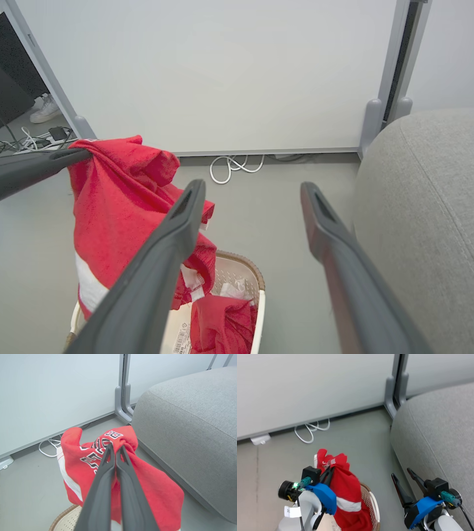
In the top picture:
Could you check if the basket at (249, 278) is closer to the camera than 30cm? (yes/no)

no

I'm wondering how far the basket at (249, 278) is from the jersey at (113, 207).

A straight line from the jersey at (113, 207) to the basket at (249, 278) would be 30.8cm long.

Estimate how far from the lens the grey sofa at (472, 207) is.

Along the camera's viewing axis, the grey sofa at (472, 207) is 21.4cm out.

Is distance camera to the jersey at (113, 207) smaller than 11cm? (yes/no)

no

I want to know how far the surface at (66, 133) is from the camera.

The depth at the surface at (66, 133) is 130.1cm.

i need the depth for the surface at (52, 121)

The depth at the surface at (52, 121) is 159.4cm.

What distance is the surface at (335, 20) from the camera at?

From the lens, the surface at (335, 20) is about 53.5cm away.

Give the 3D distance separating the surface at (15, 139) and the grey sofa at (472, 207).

Straight-line distance, the surface at (15, 139) to the grey sofa at (472, 207): 189.6cm.

